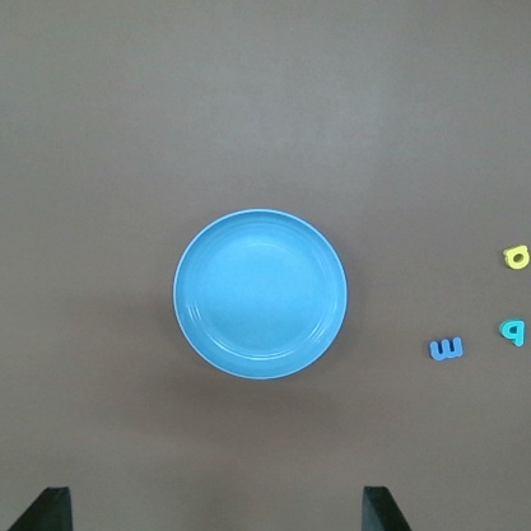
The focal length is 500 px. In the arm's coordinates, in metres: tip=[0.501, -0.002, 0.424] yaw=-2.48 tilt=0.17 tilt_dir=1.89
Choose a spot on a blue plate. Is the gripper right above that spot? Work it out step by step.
Blue plate: pixel (261, 287)
Where the gripper would land: (261, 273)
Gap right in the image: about -0.001 m
Gap up in the image: about -0.016 m
Image right, in the arm's axes = (cos(yaw), sin(yaw)) = (cos(-2.48), sin(-2.48)) = (-0.789, -0.614)
Image up, in the arm's axes = (-sin(yaw), cos(yaw)) = (0.614, -0.789)
Move = gap right * image right + gap up * image up = -0.001 * (-0.789, -0.614) + (-0.016) * (0.614, -0.789) = (-0.009, 0.013) m
New position = tip + move = (0.501, -0.002) + (-0.009, 0.013) = (0.492, 0.011) m
Distance to move = sqrt((-0.009)^2 + 0.013^2) = 0.016 m
Lined up (within 0.02 m)? 0.016 < 0.02, so yes
